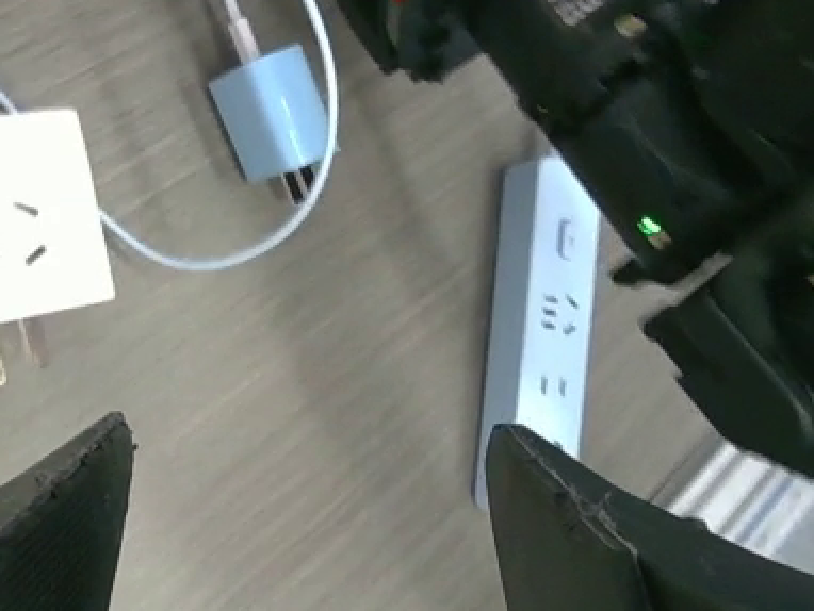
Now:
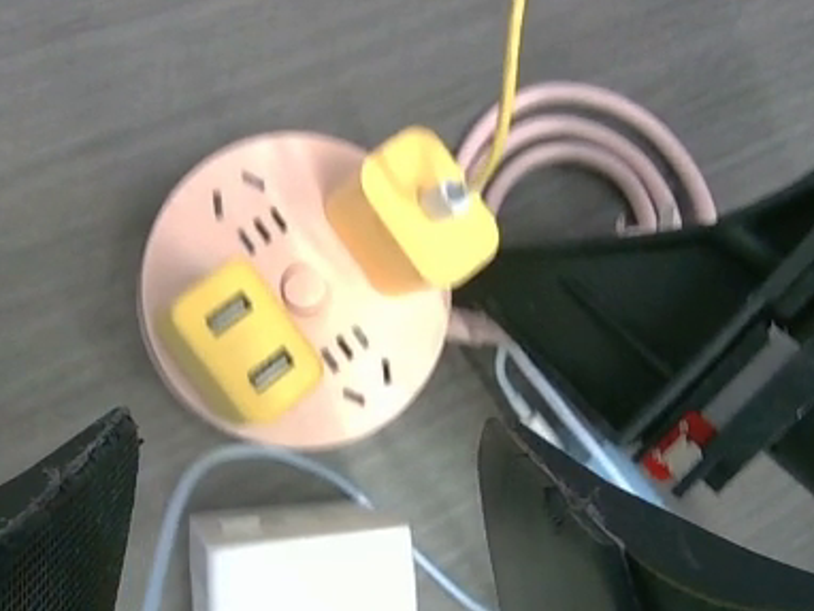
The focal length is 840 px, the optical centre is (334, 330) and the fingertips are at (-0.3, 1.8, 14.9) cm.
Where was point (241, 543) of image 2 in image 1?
out of view
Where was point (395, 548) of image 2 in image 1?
[67, 131]
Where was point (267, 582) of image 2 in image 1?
out of view
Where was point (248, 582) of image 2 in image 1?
out of view
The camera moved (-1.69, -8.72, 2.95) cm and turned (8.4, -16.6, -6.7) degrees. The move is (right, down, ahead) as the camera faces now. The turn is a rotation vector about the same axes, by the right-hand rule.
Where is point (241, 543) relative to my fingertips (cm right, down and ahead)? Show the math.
Match in image 1: out of view, so can't triangulate
Depth by eye ≈ 22.4 cm
Right of the camera = (x - centre x) · depth / focal length = (241 - 334) · 22.4 / 840 = -2.5 cm
Down from the camera = (y - centre y) · depth / focal length = (543 - 330) · 22.4 / 840 = 5.7 cm
Offset = (right, down, depth) - fingertips = (-2.5, 5.7, 22.4) - (-0.3, 1.8, 14.9) = (-2.2, 3.9, 7.5) cm
Is that point where the fingertips would close? no
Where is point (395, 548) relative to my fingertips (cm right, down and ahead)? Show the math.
Match in image 1: (67, 131)
Lens distortion: small
With the camera's turn undone = (67, 131) rotated by (-8.4, 16.6, 6.7) degrees = (338, 250)
Shift in y = 250 - 548 = -298 px
Pixels from centre = 250 - 330 = -80 px
Depth = (focal length · move down - pixels from centre · move ahead) / shift = (840 · (-8.72) - (-80) · 2.95) / (-298) = (-7324.8 - (-236)) / (-298) = -7088.8 / (-298) = 23.8 cm
Right of the camera = (x - centre x) · depth / focal length = (395 - 334) · 23.8 / 840 = 1.7 cm
Down from the camera = (y - centre y) · depth / focal length = (548 - 330) · 23.8 / 840 = 6.2 cm
Offset = (right, down, depth) - fingertips = (1.7, 6.2, 23.8) - (-0.3, 1.8, 14.9) = (2.0, 4.4, 8.9) cm
Is that point where the fingertips would close? no
